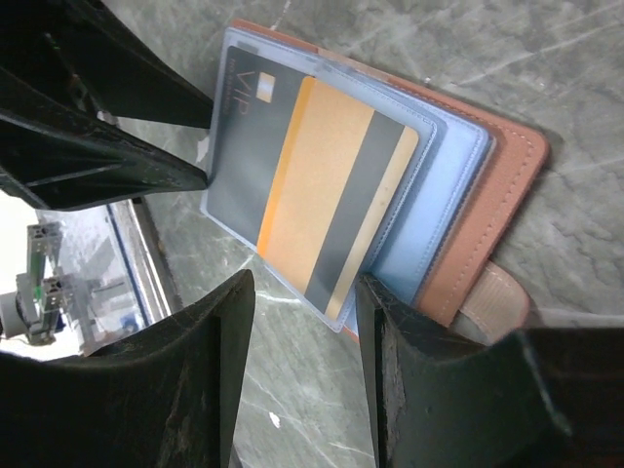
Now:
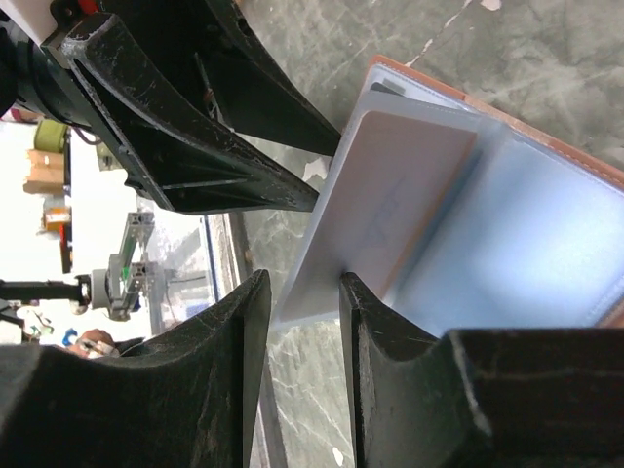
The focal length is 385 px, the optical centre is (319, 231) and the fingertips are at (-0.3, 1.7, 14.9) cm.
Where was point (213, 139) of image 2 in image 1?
[68, 125]
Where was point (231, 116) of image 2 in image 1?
[106, 102]
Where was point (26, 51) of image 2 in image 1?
out of view
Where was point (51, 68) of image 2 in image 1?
out of view
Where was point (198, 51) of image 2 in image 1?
[49, 31]
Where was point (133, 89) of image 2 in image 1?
out of view
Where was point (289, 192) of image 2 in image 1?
[168, 172]
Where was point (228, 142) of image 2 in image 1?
[88, 127]
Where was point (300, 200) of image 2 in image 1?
[183, 179]
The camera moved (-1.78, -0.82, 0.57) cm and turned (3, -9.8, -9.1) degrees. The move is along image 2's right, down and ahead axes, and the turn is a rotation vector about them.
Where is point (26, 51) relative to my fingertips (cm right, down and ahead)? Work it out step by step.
Match in image 1: out of view, so can't triangulate
Depth ≈ 17.0 cm
Right of the camera ≈ -13.1 cm
Down from the camera ≈ -8.1 cm
From the fingertips = (right, down, depth) - fingertips = (-13.1, -8.1, 17.0) - (-0.3, 1.7, 14.9) = (-12.8, -9.8, 2.1) cm
Is that point where the fingertips would close? no
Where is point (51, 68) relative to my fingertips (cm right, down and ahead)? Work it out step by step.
Match in image 1: out of view, so can't triangulate
Depth ≈ 14.6 cm
Right of the camera ≈ -10.3 cm
Down from the camera ≈ -6.3 cm
From the fingertips = (right, down, depth) - fingertips = (-10.3, -6.3, 14.6) - (-0.3, 1.7, 14.9) = (-10.0, -8.0, -0.3) cm
Is that point where the fingertips would close? no
